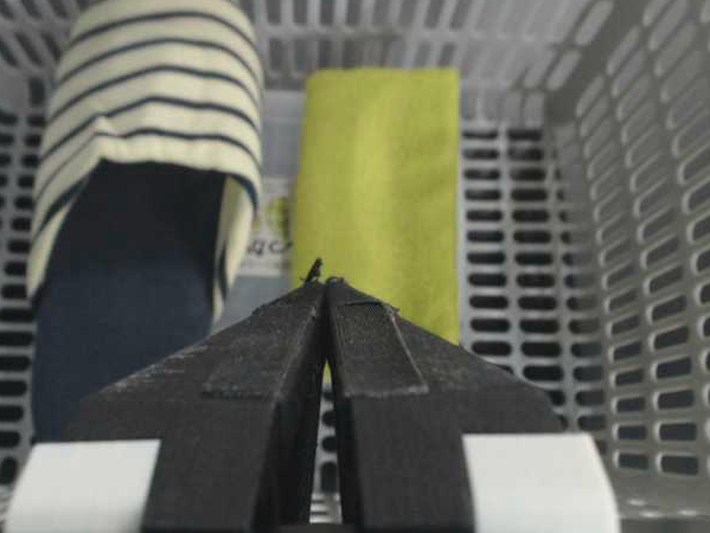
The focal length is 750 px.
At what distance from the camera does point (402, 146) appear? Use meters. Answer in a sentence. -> The camera sees point (402, 146) at a depth of 0.370m.
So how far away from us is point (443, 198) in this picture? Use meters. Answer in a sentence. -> Looking through the camera, point (443, 198) is about 0.359m away.
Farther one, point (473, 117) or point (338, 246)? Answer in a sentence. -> Ranking point (473, 117) and point (338, 246) by depth, the farther comes out as point (473, 117).
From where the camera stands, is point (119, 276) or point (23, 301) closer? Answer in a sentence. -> Of the two, point (119, 276) and point (23, 301), the one nearest the camera is point (119, 276).
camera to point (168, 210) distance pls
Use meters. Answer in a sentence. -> The distance between the lens and point (168, 210) is 0.348m.
